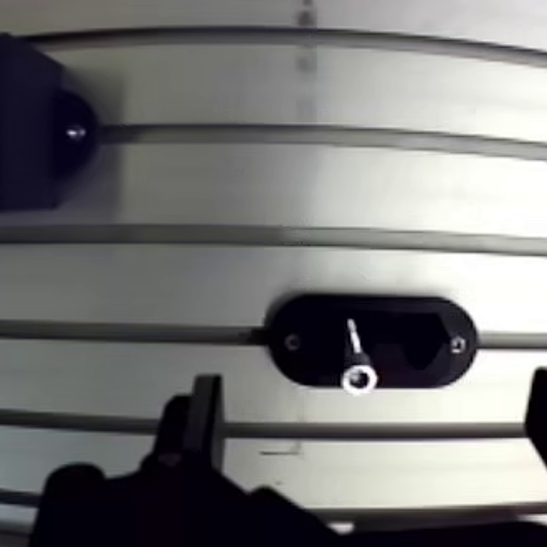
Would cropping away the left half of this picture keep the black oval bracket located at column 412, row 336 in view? yes
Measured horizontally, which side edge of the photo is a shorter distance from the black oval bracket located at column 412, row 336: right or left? right
